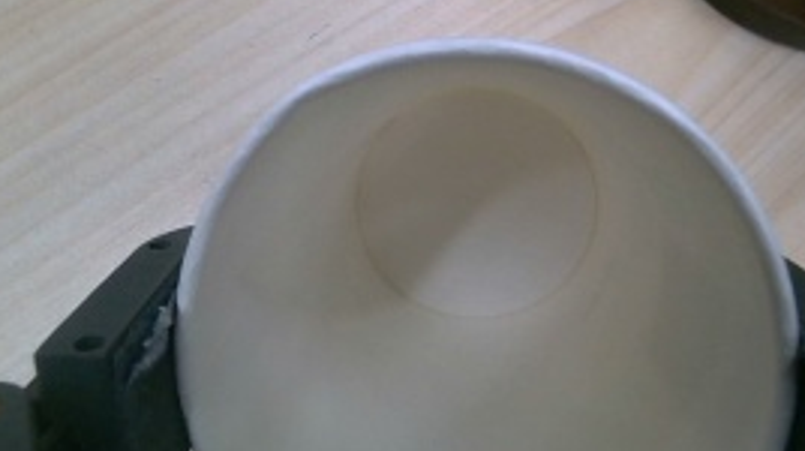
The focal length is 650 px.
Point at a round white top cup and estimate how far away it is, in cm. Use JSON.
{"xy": [491, 320], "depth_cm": 13.1}
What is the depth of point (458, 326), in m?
0.13
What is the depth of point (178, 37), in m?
0.16
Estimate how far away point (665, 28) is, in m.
0.18
